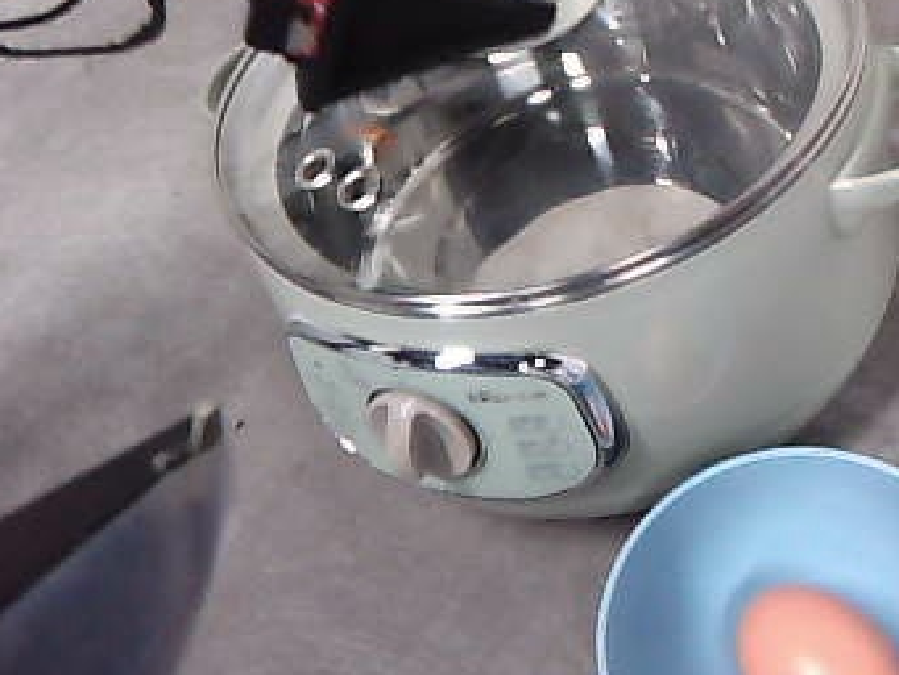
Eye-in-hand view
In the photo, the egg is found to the right of the gripper.
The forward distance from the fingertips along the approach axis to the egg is 16.1 cm.
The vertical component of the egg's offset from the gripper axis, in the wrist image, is 18.1 cm down.
